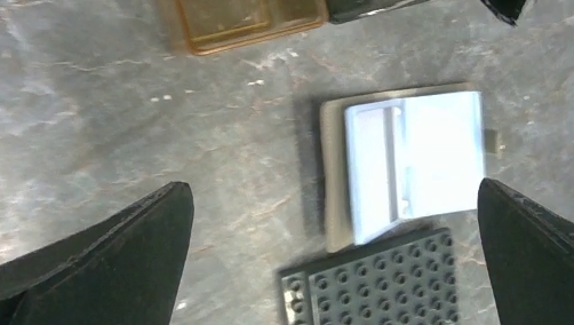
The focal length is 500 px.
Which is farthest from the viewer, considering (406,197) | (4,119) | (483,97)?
(483,97)

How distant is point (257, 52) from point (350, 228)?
0.139 meters

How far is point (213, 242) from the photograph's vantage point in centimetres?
33.3

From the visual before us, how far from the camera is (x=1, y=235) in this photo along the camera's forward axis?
28.6 centimetres

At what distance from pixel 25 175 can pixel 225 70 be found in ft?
0.417

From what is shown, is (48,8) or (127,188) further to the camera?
(127,188)

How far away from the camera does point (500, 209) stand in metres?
0.123

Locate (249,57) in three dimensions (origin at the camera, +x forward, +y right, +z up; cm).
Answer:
(32.6, -2.4, 6.9)

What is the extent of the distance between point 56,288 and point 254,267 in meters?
0.270

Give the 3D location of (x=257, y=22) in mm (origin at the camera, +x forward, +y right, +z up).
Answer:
(324, -19, 93)

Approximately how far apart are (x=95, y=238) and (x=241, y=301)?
25.6 cm

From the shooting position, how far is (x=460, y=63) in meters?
0.396

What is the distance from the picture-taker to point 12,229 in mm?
288

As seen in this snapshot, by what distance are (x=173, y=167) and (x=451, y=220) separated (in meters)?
0.235

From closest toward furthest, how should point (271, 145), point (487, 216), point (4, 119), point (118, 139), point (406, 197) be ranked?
1. point (487, 216)
2. point (4, 119)
3. point (118, 139)
4. point (271, 145)
5. point (406, 197)

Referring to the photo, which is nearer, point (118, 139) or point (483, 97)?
point (118, 139)

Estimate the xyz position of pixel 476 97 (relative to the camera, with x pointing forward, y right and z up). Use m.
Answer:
(0.369, 0.147, 0.050)

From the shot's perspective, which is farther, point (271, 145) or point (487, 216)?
point (271, 145)

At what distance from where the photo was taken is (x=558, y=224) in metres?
0.098

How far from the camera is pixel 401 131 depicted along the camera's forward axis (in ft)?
1.208

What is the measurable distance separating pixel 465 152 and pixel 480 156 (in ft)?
0.042

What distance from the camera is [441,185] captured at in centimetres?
38.2

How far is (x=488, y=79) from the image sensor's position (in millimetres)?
411
